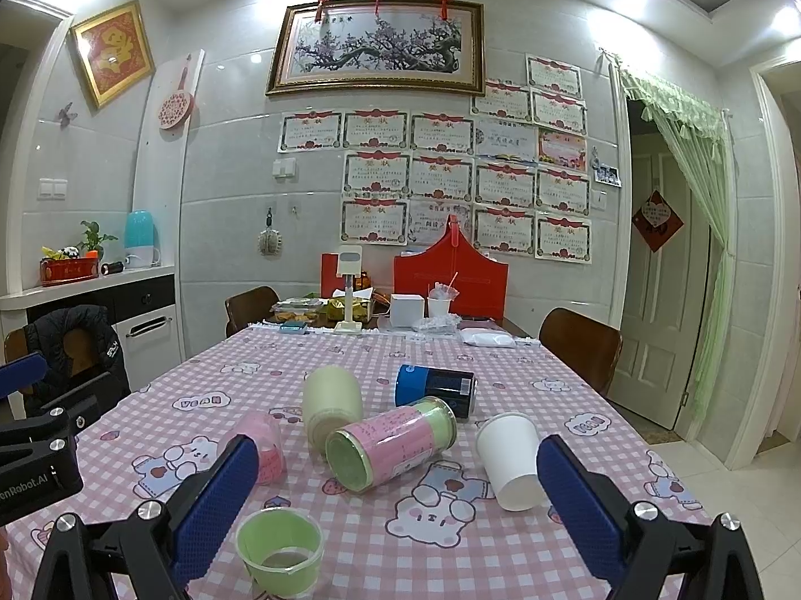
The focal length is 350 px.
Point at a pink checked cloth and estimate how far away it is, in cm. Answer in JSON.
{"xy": [426, 593], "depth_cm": 20.8}
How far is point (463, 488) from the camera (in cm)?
33.7
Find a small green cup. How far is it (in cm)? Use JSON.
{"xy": [280, 551], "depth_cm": 23.6}
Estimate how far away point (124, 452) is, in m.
0.316
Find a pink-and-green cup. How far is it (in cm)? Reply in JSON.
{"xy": [392, 450], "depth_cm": 31.9}
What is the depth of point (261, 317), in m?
1.105
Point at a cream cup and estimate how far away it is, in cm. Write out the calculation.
Pixel: (333, 403)
Edge pixels: (302, 413), (362, 409)
Size in the image = √((362 − 302)² + (413 − 409)²) = 60 px
Real size ≈ 7.0 cm
Distance = focal length × real size ÷ size in the image = 350 × 7.0 ÷ 60 = 40.8 cm
